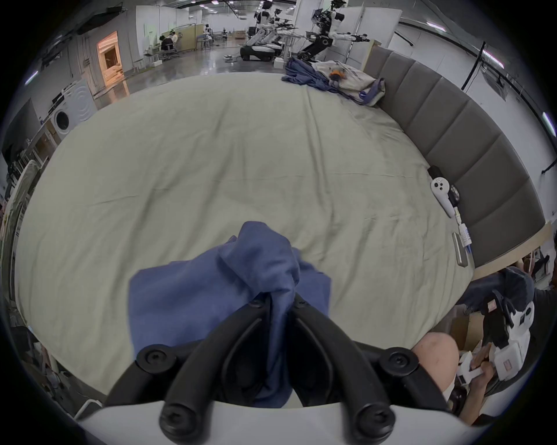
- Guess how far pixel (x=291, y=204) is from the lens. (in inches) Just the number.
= 10.1
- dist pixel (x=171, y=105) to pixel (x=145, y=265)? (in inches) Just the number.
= 20.2
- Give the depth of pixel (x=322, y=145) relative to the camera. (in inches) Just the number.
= 13.5
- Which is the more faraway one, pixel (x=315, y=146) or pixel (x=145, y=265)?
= pixel (x=315, y=146)
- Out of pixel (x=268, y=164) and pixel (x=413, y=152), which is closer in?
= pixel (x=268, y=164)
